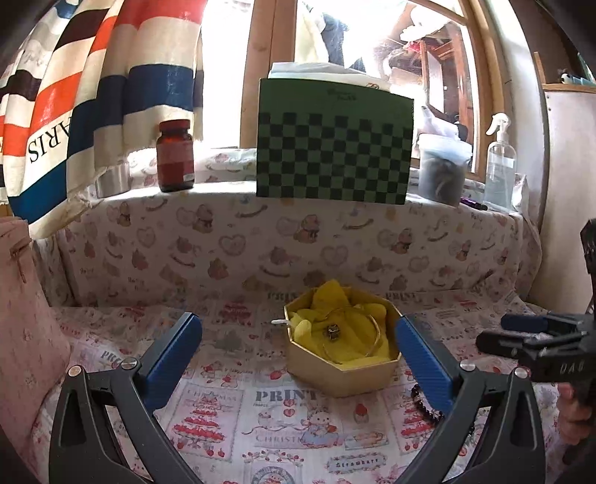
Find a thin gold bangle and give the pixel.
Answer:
[374, 337]

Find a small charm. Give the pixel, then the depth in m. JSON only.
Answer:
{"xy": [332, 330], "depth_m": 0.231}

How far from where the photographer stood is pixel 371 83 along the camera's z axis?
219 mm

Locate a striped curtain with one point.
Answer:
[93, 93]

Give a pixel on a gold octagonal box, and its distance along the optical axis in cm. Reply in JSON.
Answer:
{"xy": [345, 372], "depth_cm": 15.0}

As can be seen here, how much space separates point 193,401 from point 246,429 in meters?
0.052

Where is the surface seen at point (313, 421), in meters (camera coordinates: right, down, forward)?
(0.013, 0.133, 0.140)

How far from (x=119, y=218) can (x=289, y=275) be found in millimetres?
268

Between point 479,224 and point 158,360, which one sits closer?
point 158,360

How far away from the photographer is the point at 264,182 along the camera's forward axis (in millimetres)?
235

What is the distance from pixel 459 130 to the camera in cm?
58.1

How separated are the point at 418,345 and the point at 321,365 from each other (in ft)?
0.328

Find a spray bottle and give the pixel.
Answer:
(499, 164)

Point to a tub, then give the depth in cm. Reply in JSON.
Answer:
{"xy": [443, 171], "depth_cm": 28.2}

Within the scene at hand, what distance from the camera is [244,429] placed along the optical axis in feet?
0.420

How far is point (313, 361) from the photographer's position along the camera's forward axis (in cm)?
16.4

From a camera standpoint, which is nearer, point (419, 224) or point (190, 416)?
point (190, 416)

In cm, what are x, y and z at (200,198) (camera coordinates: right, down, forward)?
(-11.9, -6.2, 26.2)

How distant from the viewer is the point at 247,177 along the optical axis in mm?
352

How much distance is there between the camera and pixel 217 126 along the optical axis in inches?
15.29

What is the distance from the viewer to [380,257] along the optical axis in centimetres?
30.2

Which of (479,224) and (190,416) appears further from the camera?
(479,224)

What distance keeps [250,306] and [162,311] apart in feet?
0.388
